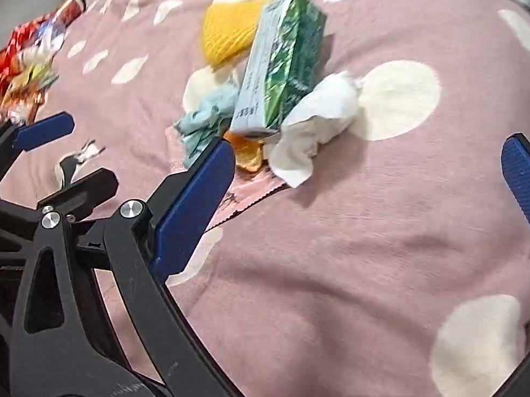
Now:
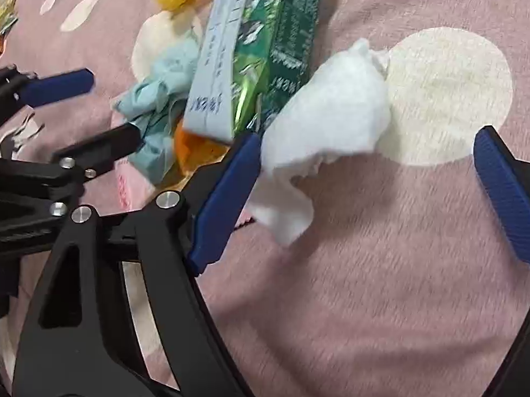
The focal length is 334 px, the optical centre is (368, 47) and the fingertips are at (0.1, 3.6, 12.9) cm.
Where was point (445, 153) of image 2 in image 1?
[394, 130]
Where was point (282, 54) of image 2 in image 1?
[295, 80]
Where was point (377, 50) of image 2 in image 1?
[355, 78]
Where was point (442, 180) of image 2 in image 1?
[391, 145]
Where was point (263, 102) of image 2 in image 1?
[283, 107]
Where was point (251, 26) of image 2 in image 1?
[275, 63]
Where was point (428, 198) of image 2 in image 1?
[383, 156]
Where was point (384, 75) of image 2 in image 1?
[358, 91]
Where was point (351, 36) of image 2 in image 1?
[338, 71]
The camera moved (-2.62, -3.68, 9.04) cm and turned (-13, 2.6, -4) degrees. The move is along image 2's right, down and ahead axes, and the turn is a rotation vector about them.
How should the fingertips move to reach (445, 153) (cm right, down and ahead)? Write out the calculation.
In image 1: (394, 130)
Lens distortion: small
With the camera's turn undone = (394, 130) rotated by (13, -2.6, 4) degrees = (375, 54)
Disparity in y = 54 - 153 = -99 px
Pixels from centre = 54 - 47 = 7 px
Depth = (focal length · move down - pixels from centre · move ahead) / disparity = (334 · (-3.68) - 7 · 9.04) / (-99) = (-1229.12 - 63.28) / (-99) = -1292.4 / (-99) = 13.1 cm
Right of the camera ≈ 3.2 cm
Down from the camera ≈ 4.4 cm
Offset = (right, down, depth) - fingertips = (3.2, 4.4, 13.1) - (0.1, 3.6, 12.9) = (3.1, 0.8, 0.2) cm
If I closed now, would that point be between the fingertips? maybe
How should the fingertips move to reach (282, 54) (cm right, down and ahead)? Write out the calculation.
In image 1: (295, 80)
Lens distortion: small
With the camera's turn undone = (295, 80) rotated by (13, -2.6, 4) degrees = (279, -2)
Disparity in y = -2 - 54 = -56 px
Pixels from centre = -2 - 47 = -49 px
Depth = (focal length · move down - pixels from centre · move ahead) / disparity = (334 · (-3.68) - (-49) · 9.04) / (-56) = (-1229.12 - (-442.96)) / (-56) = -786.16 / (-56) = 14.0 cm
Right of the camera = (x - centre x) · depth / focal length = (282 - 368) · 14.0 / 334 = -3.6 cm
Down from the camera = (y - centre y) · depth / focal length = (54 - 47) · 14.0 / 334 = 0.3 cm
Offset = (right, down, depth) - fingertips = (-3.6, 0.3, 14.0) - (0.1, 3.6, 12.9) = (-3.7, -3.3, 1.1) cm
If I closed now, would that point be between the fingertips? no
